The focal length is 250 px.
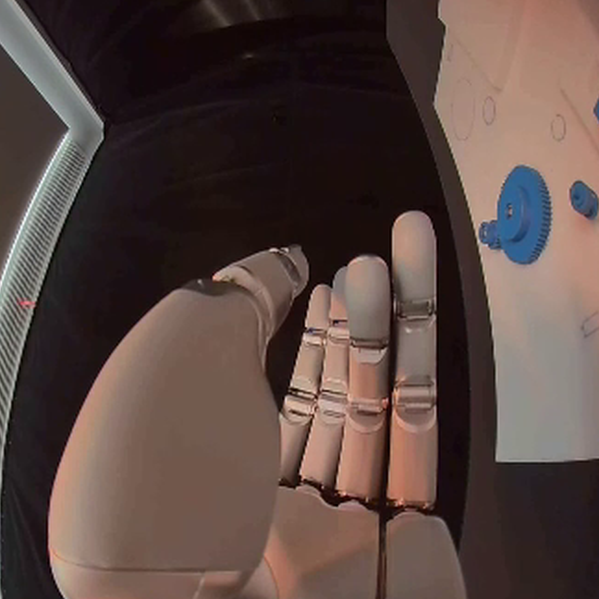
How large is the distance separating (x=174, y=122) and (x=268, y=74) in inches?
20.09

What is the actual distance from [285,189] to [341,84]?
1.785ft

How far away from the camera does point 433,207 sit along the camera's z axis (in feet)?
2.412

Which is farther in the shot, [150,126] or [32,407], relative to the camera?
[150,126]

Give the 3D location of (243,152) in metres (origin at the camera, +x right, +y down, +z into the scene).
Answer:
(-0.200, -0.462, 0.913)

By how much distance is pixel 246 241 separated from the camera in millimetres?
775

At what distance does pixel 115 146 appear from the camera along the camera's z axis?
1166 millimetres

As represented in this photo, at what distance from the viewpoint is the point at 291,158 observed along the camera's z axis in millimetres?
865

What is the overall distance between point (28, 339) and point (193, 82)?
1.498 meters

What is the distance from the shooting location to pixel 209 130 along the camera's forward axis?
100.2 cm

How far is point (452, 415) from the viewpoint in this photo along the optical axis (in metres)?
0.523

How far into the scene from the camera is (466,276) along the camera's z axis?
0.959ft

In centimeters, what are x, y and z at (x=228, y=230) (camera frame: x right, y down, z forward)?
(-22.9, -18.7, 80.1)

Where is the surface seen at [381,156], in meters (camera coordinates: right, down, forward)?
(0.293, -0.394, 0.821)

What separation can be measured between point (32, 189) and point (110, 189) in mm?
689

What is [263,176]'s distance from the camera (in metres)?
0.855

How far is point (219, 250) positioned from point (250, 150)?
367mm

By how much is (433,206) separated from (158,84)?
161.3 cm

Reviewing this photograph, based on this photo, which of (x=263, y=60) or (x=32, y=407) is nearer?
(x=32, y=407)

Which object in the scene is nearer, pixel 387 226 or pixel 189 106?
pixel 387 226

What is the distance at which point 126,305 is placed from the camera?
0.770 meters
